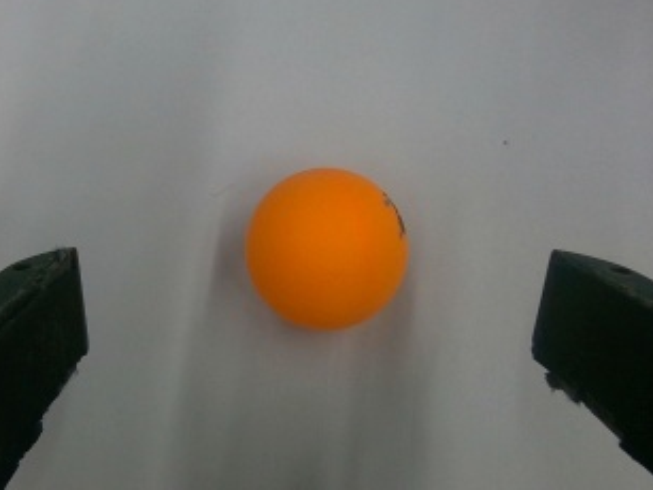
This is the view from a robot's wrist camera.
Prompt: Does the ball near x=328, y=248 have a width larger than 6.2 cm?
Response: no

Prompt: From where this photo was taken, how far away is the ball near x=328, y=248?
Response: 10.3 cm

